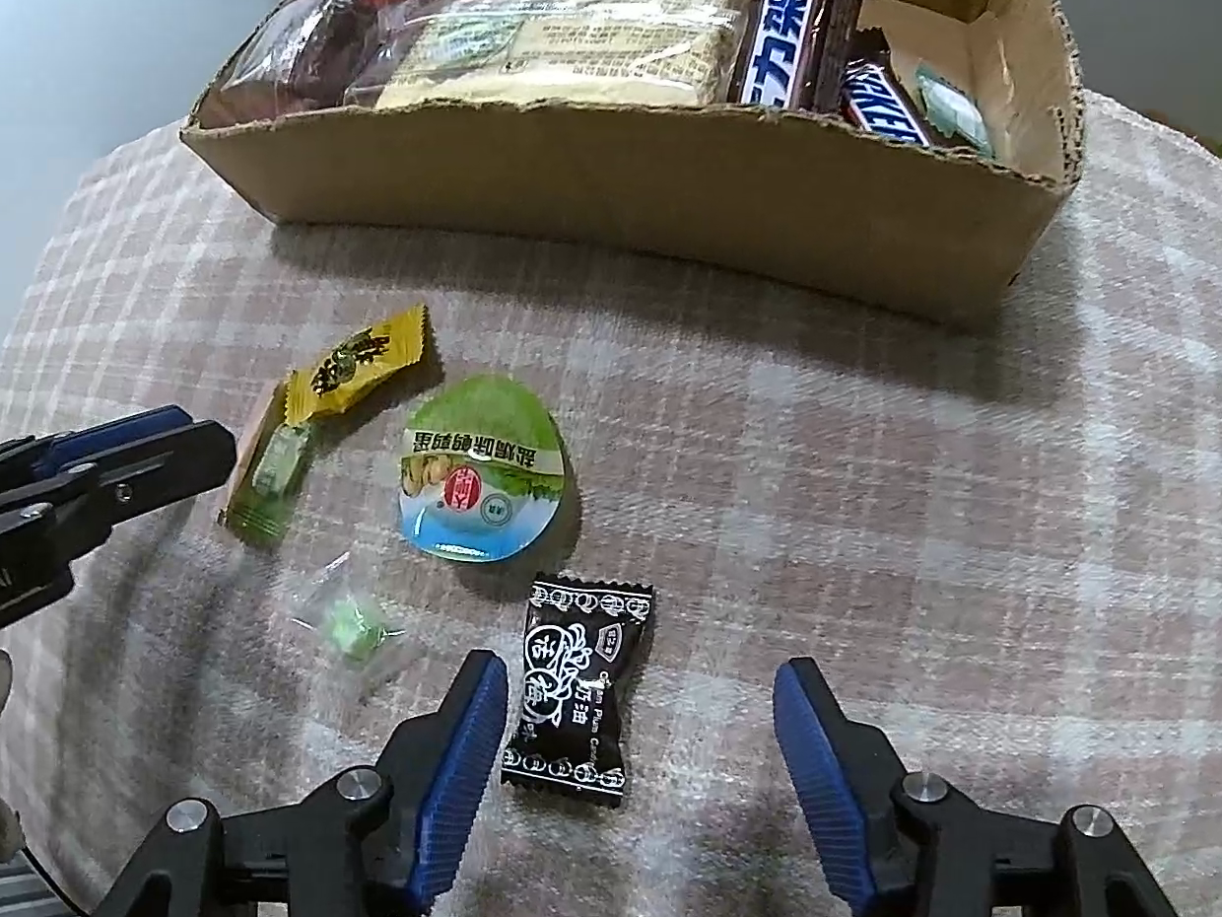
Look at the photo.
Q: Is the round green-lidded jelly cup narrow enough to be grasped by fingers that can open only to 0.9 inches? Write 1 for yes and 0 for no.
A: 0
Q: Given the round green-lidded jelly cup, is the cardboard box near (632, 176) down or up from it in the picture?
A: Up
